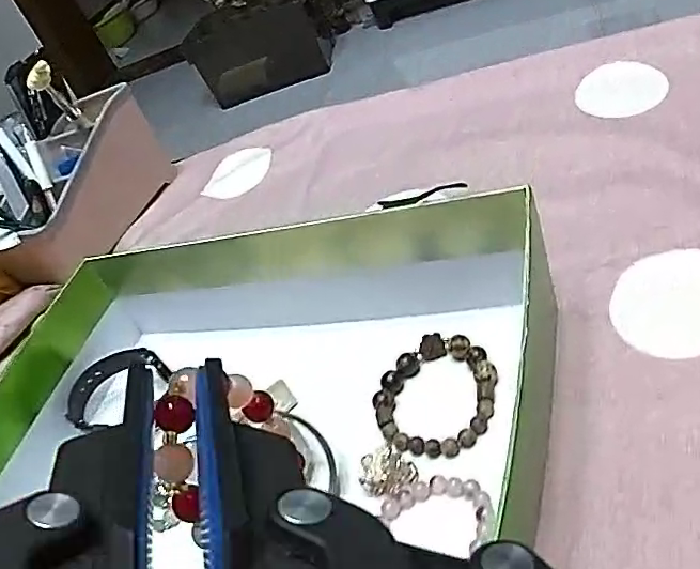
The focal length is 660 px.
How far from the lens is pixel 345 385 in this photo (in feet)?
1.115

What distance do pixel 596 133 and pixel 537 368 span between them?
234 millimetres

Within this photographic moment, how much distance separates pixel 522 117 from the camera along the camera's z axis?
459 mm

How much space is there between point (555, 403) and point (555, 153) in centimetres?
19.2

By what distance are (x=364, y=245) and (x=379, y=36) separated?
5.440 ft

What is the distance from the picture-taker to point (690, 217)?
0.328 m

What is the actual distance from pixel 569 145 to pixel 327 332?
0.201 m

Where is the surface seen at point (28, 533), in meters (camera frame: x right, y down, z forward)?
(-0.037, 0.032, 0.070)

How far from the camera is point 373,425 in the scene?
31.5 centimetres

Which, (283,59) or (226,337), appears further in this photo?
(283,59)

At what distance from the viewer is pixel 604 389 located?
0.924 feet

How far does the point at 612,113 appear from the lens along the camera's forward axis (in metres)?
0.420

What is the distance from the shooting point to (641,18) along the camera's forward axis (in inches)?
53.13

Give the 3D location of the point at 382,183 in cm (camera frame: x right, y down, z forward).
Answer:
(2.4, -7.1, 47.1)

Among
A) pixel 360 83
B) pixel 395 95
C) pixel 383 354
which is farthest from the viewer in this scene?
pixel 360 83

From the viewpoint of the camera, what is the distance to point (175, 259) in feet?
1.210

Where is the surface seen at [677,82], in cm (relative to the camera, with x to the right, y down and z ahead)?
(24.0, -13.0, 41.2)

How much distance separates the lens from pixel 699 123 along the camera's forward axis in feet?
1.230

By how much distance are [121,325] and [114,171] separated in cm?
18.9

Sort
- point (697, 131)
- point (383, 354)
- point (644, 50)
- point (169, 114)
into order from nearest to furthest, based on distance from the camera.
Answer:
point (383, 354) < point (697, 131) < point (644, 50) < point (169, 114)

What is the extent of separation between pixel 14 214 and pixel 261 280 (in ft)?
0.942

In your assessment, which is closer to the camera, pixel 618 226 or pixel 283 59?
pixel 618 226

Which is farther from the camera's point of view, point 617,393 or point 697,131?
point 697,131
